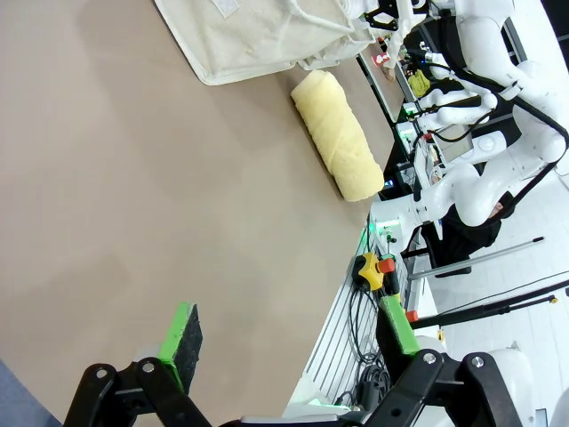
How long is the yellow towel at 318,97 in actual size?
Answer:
~21.8 cm
